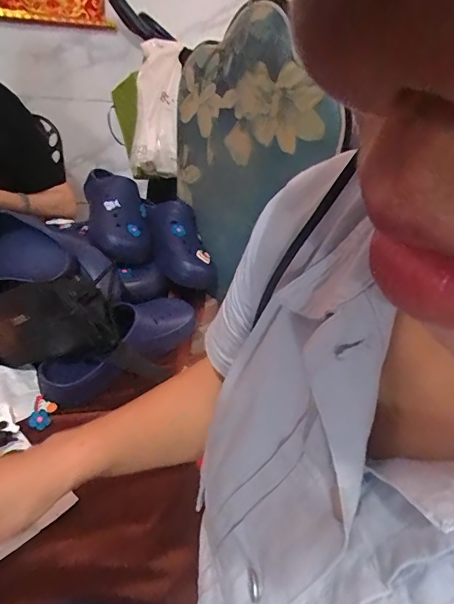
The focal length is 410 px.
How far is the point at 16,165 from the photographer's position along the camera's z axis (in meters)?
1.343

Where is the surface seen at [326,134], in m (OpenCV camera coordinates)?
(0.142, -0.239, 0.587)

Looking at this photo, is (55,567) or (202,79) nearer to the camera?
(55,567)

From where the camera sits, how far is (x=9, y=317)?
21.67 inches

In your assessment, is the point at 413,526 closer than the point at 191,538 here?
Yes

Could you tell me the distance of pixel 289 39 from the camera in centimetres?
61.8

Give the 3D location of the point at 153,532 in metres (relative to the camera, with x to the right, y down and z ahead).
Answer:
(-0.075, 0.237, 0.423)

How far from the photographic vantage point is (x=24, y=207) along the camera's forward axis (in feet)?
3.111

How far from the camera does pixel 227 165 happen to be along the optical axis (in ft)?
2.472

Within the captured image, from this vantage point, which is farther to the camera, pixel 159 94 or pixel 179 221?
pixel 159 94

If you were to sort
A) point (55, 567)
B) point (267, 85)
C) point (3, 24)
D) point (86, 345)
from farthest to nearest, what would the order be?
point (3, 24) → point (267, 85) → point (86, 345) → point (55, 567)

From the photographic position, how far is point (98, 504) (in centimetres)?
43.0

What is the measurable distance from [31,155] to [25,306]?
1019 millimetres

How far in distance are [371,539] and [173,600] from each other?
0.290 m

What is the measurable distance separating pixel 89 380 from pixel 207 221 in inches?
15.27

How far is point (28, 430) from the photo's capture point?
515mm

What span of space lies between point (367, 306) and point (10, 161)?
4.699ft

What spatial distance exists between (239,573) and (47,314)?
438mm

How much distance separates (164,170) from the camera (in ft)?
3.946

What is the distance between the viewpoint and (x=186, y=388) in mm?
425

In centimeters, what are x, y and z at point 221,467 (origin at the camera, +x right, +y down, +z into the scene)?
(-0.4, 10.8, 26.8)

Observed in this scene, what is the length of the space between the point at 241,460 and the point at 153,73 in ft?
3.673

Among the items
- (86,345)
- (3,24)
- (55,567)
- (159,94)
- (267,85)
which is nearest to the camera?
(55,567)
